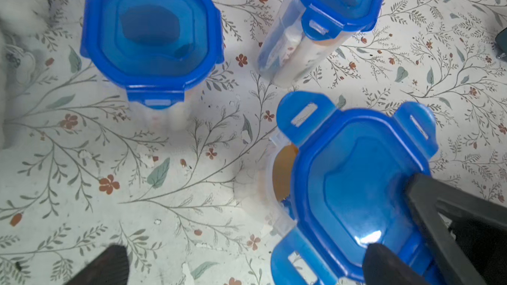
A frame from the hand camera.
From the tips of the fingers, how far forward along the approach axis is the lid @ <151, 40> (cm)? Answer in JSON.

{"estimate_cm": 10.5}

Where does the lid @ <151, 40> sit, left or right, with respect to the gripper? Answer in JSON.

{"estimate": "left"}

